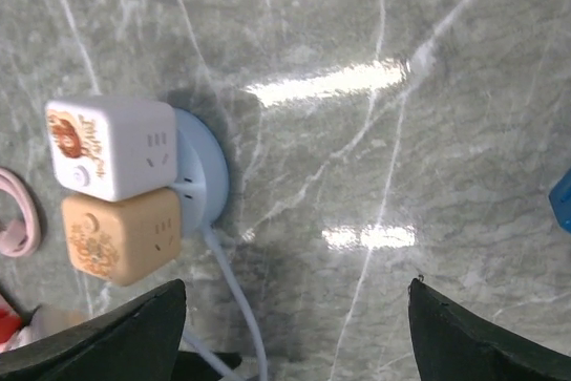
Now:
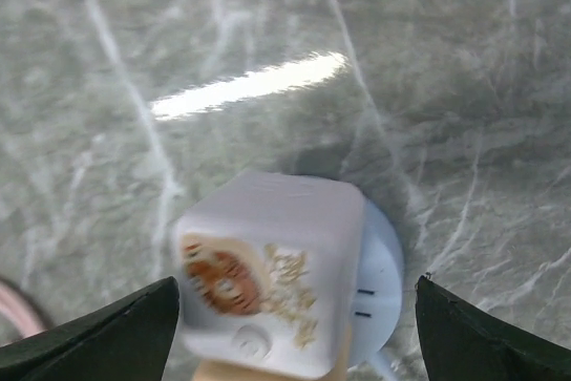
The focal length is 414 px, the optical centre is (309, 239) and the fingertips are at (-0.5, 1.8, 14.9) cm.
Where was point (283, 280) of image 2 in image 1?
[87, 135]
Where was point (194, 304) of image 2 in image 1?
[56, 152]
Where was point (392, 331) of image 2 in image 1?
[210, 213]
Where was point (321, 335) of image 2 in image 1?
[108, 171]
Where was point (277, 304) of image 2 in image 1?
[87, 151]
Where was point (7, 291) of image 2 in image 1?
[17, 182]
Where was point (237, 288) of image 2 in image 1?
[71, 141]
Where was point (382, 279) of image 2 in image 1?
[193, 170]
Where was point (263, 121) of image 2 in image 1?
[149, 71]
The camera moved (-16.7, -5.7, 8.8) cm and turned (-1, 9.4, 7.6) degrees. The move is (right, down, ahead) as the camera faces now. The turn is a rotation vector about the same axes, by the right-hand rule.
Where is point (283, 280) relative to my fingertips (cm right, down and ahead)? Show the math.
Same point in image 1: (87, 135)
Lens distortion: small
Without the rotation = (87, 135) rotated by (1, -9.4, -7.6) degrees = (-25, 154)
Parallax in x = -25 - 283 = -308 px
Pixels from centre = -25 - 309 = -334 px
Depth = (focal length × move right - pixels from centre × move ahead) / parallax = (414 × (-16.7) - (-334) × 8.8) / (-308) = (-6913.8 - (-2939.2)) / (-308) = -3974.6 / (-308) = 12.9 cm
Right of the camera = (x - centre x) × depth / focal length = (283 - 309) × 12.9 / 414 = -0.8 cm
Down from the camera = (y - centre y) × depth / focal length = (280 - 239) × 12.9 / 414 = 1.3 cm
From the fingertips = (right, down, depth) - fingertips = (-0.8, 1.3, 12.9) - (-0.5, 1.8, 14.9) = (-0.3, -0.5, -2.0) cm
Between the fingers? no
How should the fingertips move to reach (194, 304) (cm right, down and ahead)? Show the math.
Same point in image 1: (56, 152)
Lens distortion: small
Without the rotation = (56, 152) rotated by (1, -9.4, -7.6) degrees = (-61, 176)
Parallax in x = -61 - 194 = -255 px
Pixels from centre = -61 - 309 = -370 px
Depth = (focal length × move right - pixels from centre × move ahead) / parallax = (414 × (-16.7) - (-370) × 8.8) / (-255) = (-6913.8 - (-3256)) / (-255) = -3657.8 / (-255) = 14.3 cm
Right of the camera = (x - centre x) × depth / focal length = (194 - 309) × 14.3 / 414 = -4.0 cm
Down from the camera = (y - centre y) × depth / focal length = (304 - 239) × 14.3 / 414 = 2.2 cm
From the fingertips = (right, down, depth) - fingertips = (-4.0, 2.2, 14.3) - (-0.5, 1.8, 14.9) = (-3.5, 0.4, -0.6) cm
Between the fingers? maybe
